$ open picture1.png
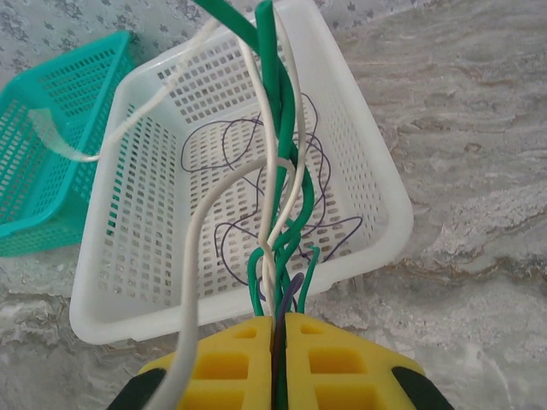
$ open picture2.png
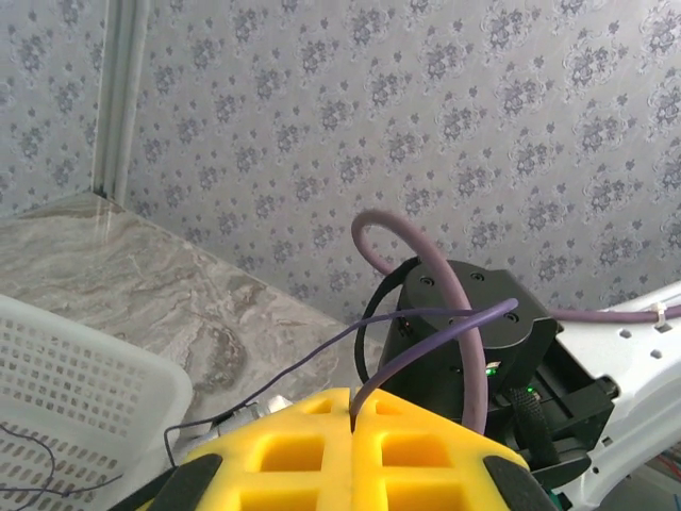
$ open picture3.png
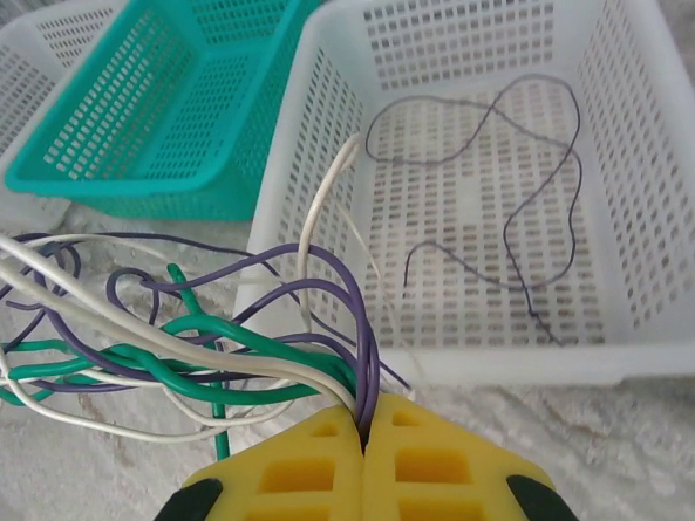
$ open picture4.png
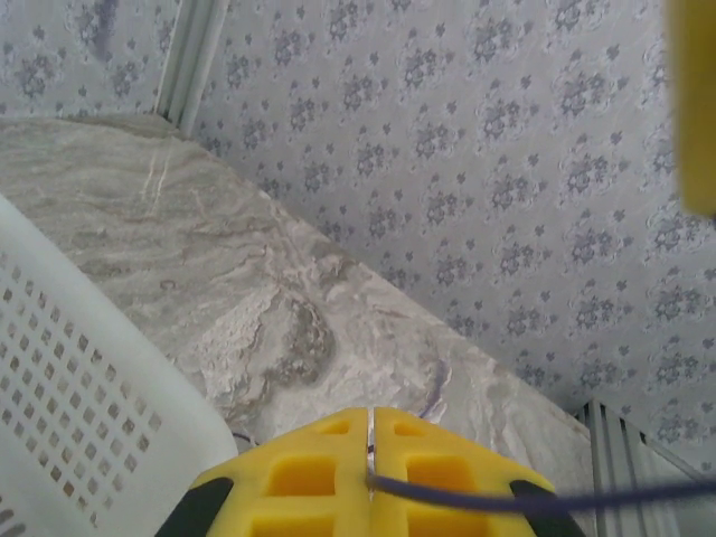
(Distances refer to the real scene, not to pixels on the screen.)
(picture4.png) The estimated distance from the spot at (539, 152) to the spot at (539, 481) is 0.51 meters.
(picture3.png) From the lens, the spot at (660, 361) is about 0.19 meters away.
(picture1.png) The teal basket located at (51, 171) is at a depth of 0.57 meters.
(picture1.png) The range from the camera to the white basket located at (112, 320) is 0.26 meters.
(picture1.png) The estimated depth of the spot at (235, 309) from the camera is 0.21 meters.
